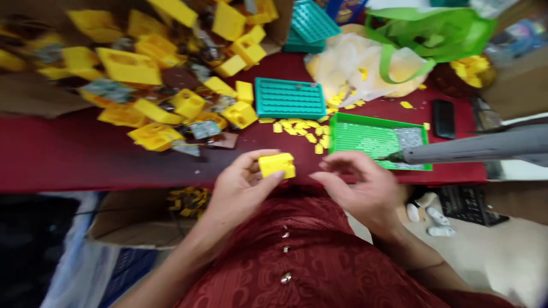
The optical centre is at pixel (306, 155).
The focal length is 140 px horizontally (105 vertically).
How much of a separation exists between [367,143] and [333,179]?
21.6 cm

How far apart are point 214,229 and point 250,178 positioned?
80mm

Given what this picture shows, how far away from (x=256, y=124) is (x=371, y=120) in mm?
240

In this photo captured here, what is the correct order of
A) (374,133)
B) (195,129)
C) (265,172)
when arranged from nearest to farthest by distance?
(265,172), (195,129), (374,133)

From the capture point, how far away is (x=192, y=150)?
0.210 metres

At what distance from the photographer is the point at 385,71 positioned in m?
0.301

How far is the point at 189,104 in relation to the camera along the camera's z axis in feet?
0.673

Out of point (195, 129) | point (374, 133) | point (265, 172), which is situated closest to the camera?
point (265, 172)

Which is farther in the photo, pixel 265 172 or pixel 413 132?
pixel 413 132

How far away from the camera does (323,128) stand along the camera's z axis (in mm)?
301

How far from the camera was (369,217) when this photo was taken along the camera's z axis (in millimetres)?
137

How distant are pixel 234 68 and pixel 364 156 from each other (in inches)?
11.35

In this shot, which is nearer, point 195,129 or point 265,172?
point 265,172

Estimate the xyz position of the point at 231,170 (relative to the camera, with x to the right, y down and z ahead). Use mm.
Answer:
(-86, 23, 158)

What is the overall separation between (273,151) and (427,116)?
480 mm

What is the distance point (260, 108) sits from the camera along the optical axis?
9.80 inches

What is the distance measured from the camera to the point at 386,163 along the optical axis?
0.321 meters

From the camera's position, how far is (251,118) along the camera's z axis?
247 mm

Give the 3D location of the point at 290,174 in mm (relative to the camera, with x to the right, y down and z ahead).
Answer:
(-22, 35, 193)

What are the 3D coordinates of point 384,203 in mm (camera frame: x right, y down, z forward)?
(76, 61, 132)

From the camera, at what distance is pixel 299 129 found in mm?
285

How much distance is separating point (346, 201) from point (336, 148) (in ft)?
0.562
